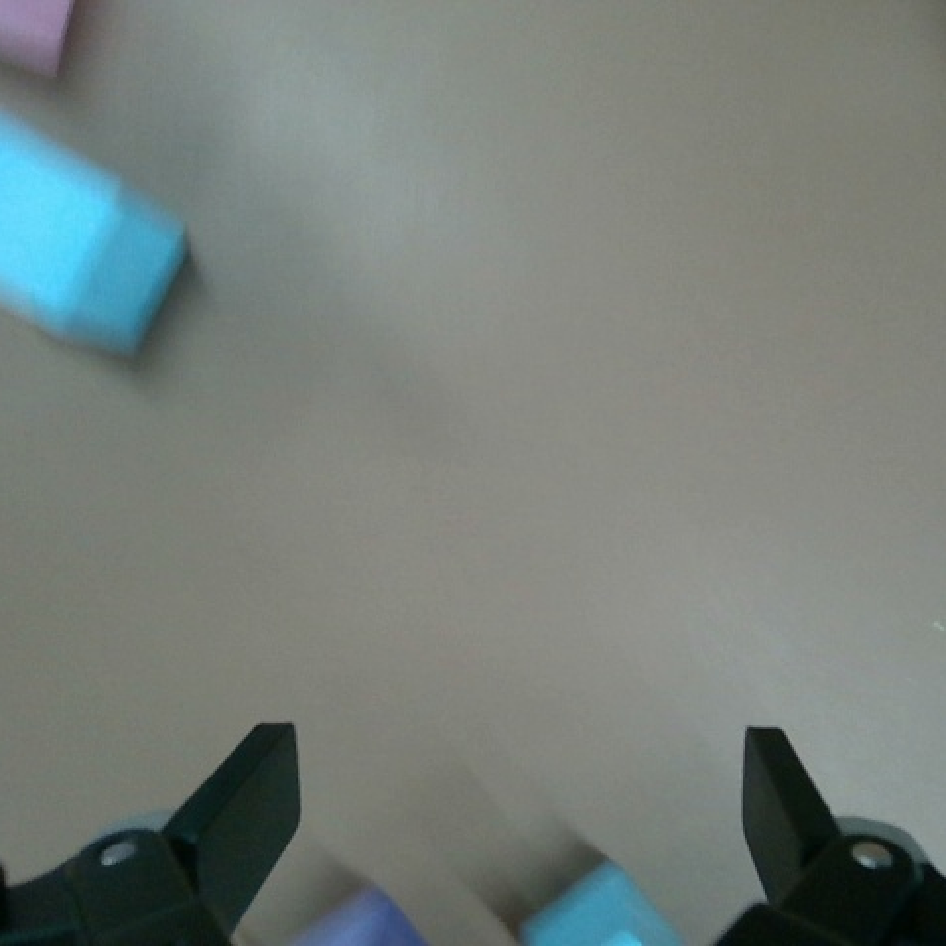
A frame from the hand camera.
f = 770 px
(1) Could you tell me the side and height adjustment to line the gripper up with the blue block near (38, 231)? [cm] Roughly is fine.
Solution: left: 21 and up: 15
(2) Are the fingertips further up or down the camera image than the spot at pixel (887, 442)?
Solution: down
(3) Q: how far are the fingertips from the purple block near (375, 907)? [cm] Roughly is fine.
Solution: 28
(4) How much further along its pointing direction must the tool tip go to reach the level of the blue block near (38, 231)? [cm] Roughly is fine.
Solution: 16
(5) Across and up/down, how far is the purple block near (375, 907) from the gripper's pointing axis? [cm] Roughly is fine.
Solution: left: 9 and down: 17
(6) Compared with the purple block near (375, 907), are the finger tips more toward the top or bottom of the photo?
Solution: top
